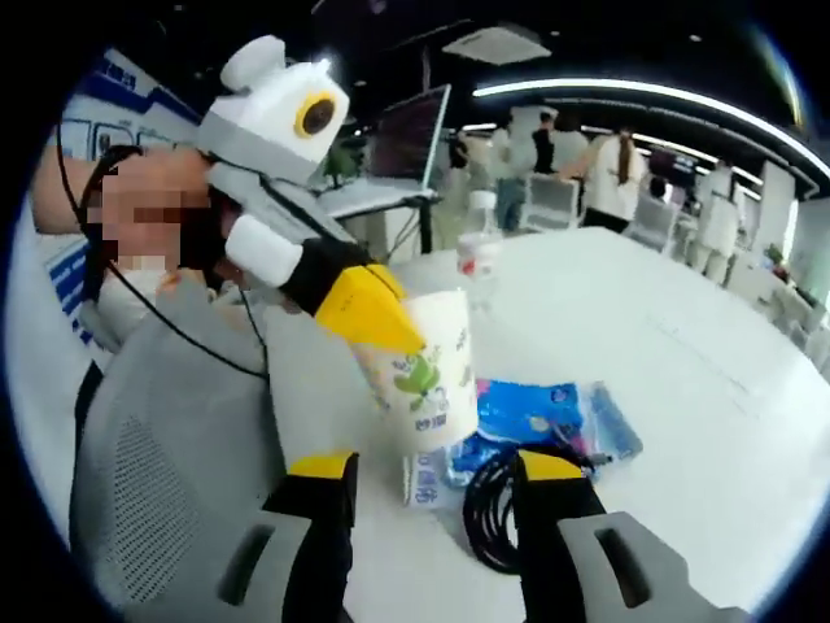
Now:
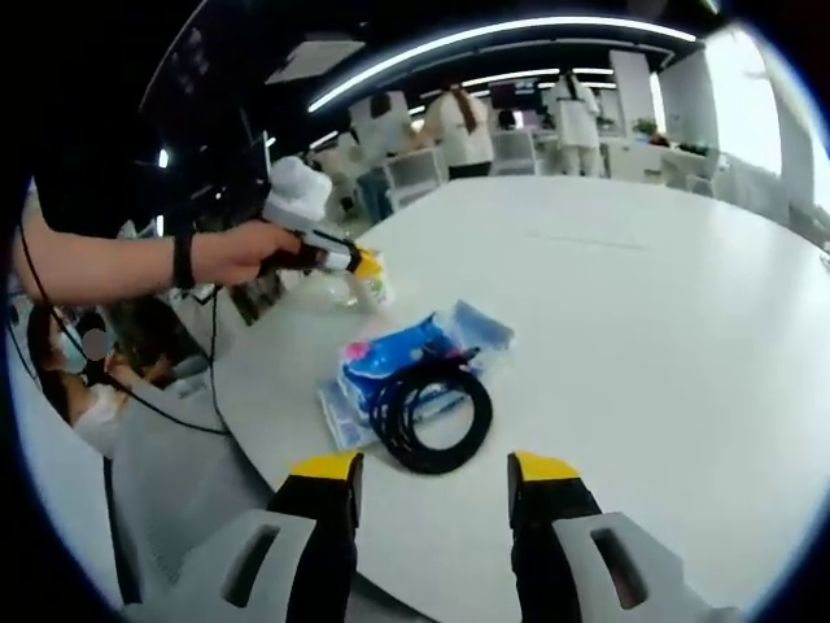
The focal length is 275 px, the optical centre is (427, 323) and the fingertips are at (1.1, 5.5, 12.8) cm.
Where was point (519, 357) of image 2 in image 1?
[632, 476]
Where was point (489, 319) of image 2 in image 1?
[624, 422]
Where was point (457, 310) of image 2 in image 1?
[595, 393]
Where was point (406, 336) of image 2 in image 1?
[527, 396]
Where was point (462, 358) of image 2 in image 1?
[590, 461]
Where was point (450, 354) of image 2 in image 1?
[579, 451]
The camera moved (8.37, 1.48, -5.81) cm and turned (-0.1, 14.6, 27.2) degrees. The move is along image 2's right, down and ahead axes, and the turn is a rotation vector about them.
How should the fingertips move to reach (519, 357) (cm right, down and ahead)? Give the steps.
In image 1: (632, 476)
Lens distortion: too large to triangulate
Estimated depth ~ 28.0 cm
Right of the camera ~ 9.8 cm
Down from the camera ~ 3.6 cm
From the fingertips = (right, down, depth) - fingertips = (9.8, 3.6, 28.0) - (1.1, 5.5, 12.8) = (8.7, -1.9, 15.2) cm
Between the fingers? no
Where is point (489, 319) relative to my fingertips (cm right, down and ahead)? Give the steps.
In image 1: (624, 422)
Lens distortion: too large to triangulate
Estimated depth ~ 29.3 cm
Right of the camera ~ 6.8 cm
Down from the camera ~ -0.4 cm
From the fingertips = (right, down, depth) - fingertips = (6.8, -0.4, 29.3) - (1.1, 5.5, 12.8) = (5.7, -5.9, 16.5) cm
Between the fingers? no
